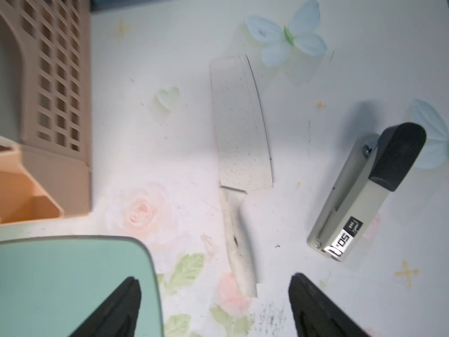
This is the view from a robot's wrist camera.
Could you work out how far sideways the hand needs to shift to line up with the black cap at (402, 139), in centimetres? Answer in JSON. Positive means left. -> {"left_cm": -19.2}
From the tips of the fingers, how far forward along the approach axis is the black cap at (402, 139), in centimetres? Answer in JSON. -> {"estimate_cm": 12.0}
